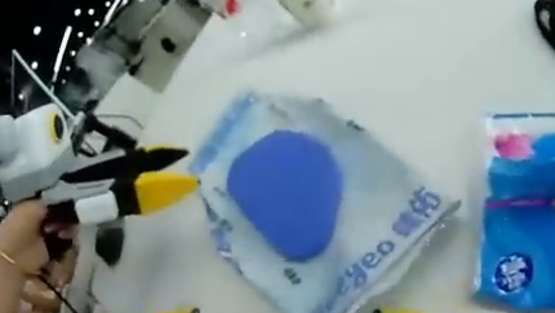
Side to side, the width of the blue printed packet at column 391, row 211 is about 12 cm.
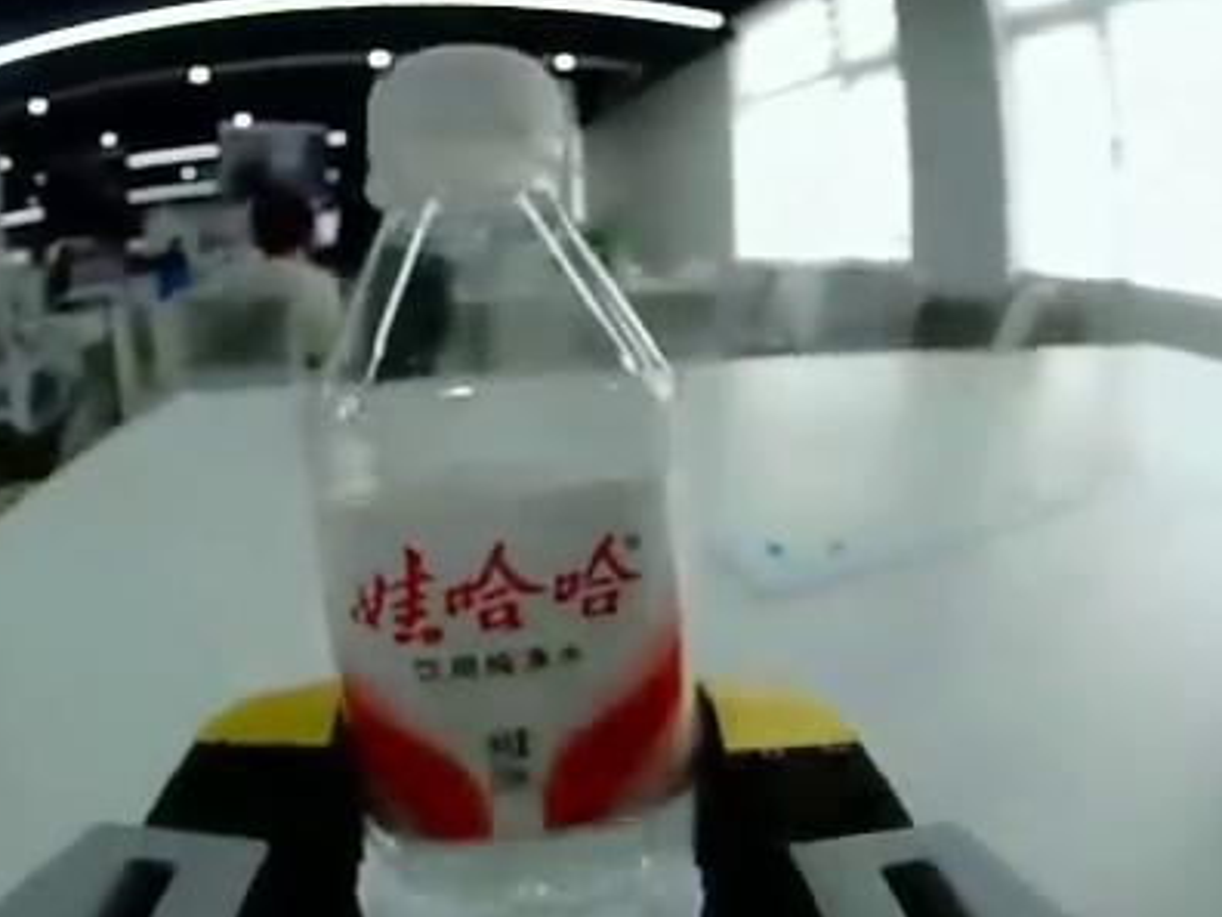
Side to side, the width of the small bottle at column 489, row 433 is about 5 cm.
